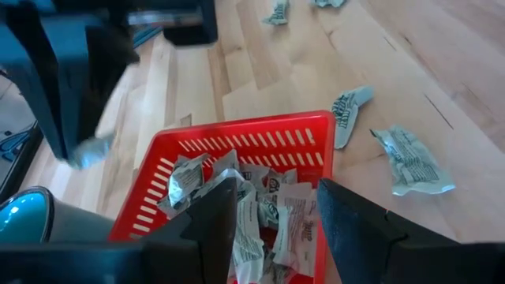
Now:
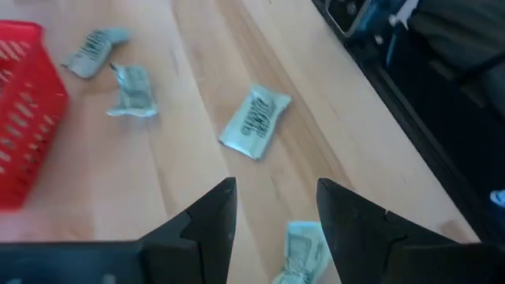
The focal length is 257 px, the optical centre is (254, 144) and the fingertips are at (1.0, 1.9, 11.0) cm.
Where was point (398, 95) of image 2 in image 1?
out of view
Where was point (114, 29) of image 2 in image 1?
[358, 91]
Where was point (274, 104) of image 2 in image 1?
out of view
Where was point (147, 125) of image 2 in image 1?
[434, 201]
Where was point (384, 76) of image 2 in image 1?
out of view
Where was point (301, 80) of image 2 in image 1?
out of view
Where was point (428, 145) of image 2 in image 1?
out of view
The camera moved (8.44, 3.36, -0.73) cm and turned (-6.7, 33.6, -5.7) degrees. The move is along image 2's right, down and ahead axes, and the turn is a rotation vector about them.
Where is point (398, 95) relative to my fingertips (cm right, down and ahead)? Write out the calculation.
Match in image 1: out of view, so can't triangulate
Depth by eye ≈ 21.7 cm
Right of the camera = (x - centre x) × depth / focal length = (398 - 254) × 21.7 / 257 = 12.2 cm
Down from the camera = (y - centre y) × depth / focal length = (95 - 144) × 21.7 / 257 = -4.1 cm
Offset = (right, down, depth) - fingertips = (12.2, -4.1, 21.7) - (1.0, 1.9, 11.0) = (11.2, -6.0, 10.7) cm
If I closed now, would that point be between the fingertips? no
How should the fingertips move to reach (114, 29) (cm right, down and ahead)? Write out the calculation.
Match in image 1: (358, 91)
Lens distortion: small
Corrected for the turn = (358, 91) rotated by (6.7, -33.6, 5.7) degrees = (208, 65)
Parallax in x = 208 - 114 = 94 px
Pixels from centre = 208 - 254 = -46 px
Depth = (focal length × move right - pixels from centre × move ahead) / parallax = (257 × 8.44 - (-46) × (-0.73)) / 94 = (2169.08 - 33.58) / 94 = 2135.5 / 94 = 22.7 cm
Right of the camera ≈ -12.5 cm
Down from the camera ≈ -10.3 cm
Offset = (right, down, depth) - fingertips = (-12.5, -10.3, 22.7) - (1.0, 1.9, 11.0) = (-13.5, -12.2, 11.7) cm
If I closed now, would that point be between the fingertips? no
